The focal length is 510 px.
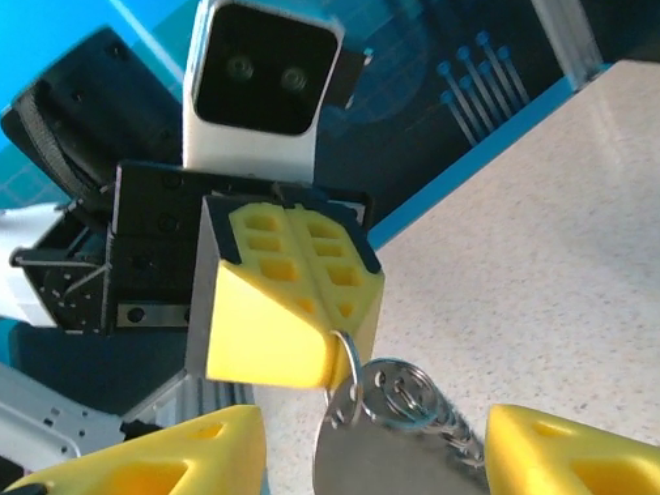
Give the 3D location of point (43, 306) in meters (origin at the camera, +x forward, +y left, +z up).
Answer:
(0.293, 0.158, -0.032)

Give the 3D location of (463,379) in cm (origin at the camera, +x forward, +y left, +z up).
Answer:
(48.8, -12.9, -12.8)

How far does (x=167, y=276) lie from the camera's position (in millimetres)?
189

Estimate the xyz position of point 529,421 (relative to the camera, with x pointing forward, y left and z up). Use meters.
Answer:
(0.079, -0.032, -0.028)

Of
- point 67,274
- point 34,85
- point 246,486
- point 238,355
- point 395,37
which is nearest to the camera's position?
point 246,486

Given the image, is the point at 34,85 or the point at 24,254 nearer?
the point at 34,85

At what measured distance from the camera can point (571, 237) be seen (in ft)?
1.74

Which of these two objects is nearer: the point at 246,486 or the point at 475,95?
the point at 246,486

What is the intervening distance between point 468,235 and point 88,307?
18.61 inches

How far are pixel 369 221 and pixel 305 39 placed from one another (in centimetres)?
8.1

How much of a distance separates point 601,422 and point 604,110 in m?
0.45

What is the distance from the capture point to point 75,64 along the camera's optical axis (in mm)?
222

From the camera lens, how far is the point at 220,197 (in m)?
0.16

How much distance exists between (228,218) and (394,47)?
0.65 meters

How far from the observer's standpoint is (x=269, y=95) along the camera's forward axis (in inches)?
6.90

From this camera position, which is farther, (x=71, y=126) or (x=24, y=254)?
(x=24, y=254)

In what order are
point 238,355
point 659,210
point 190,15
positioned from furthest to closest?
point 190,15 > point 659,210 > point 238,355

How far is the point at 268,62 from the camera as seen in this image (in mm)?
168

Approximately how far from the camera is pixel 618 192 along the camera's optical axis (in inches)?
21.00

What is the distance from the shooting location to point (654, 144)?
55.1 cm

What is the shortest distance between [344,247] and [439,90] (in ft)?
2.19

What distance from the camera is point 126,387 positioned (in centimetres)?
83.6

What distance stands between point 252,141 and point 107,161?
88 mm
